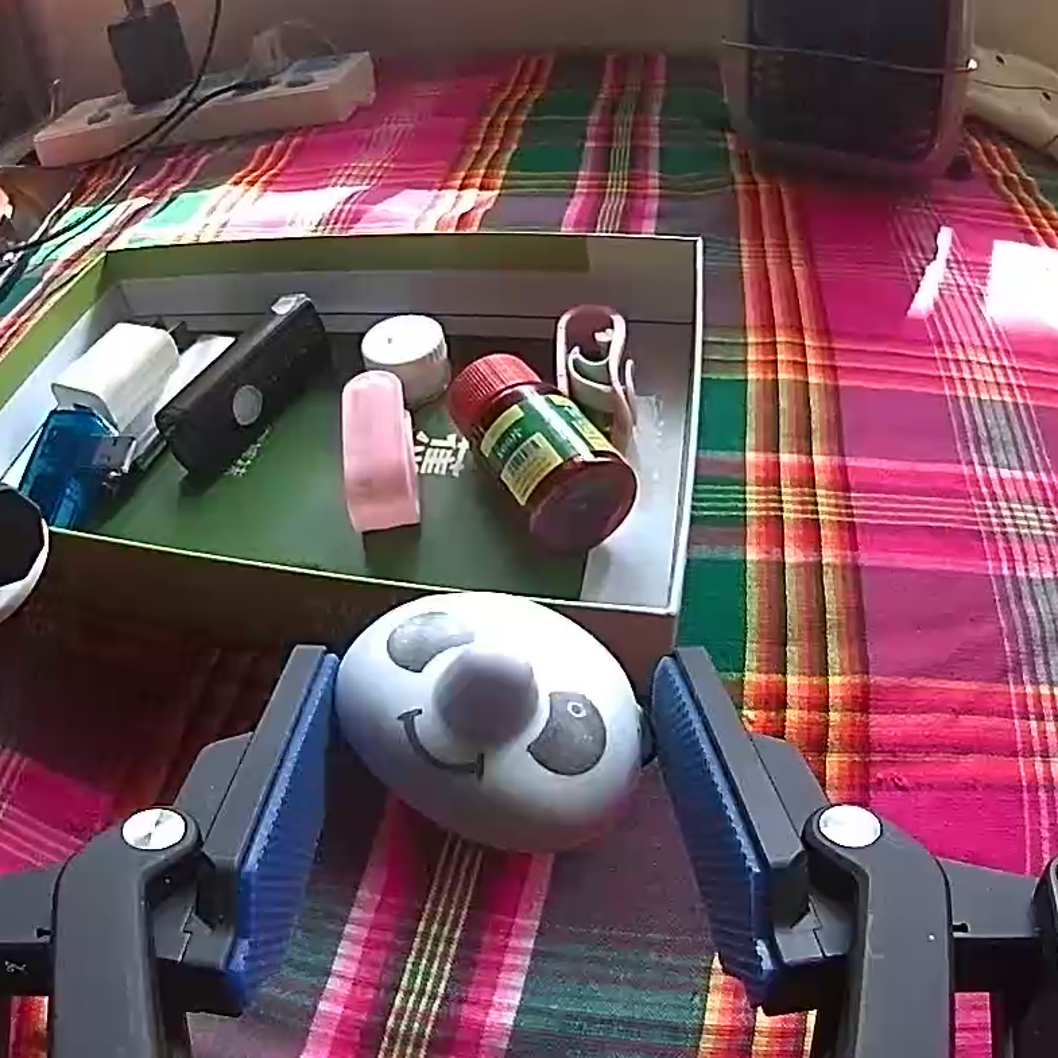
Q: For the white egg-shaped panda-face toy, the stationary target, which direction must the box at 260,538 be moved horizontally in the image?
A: right
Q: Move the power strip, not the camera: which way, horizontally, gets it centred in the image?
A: right
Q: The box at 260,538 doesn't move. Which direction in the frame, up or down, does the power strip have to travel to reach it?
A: down
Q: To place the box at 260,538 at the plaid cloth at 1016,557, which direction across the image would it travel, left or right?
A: right
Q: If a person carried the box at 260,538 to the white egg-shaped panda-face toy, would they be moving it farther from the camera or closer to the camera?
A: closer
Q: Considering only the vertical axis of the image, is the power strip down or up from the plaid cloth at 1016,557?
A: up
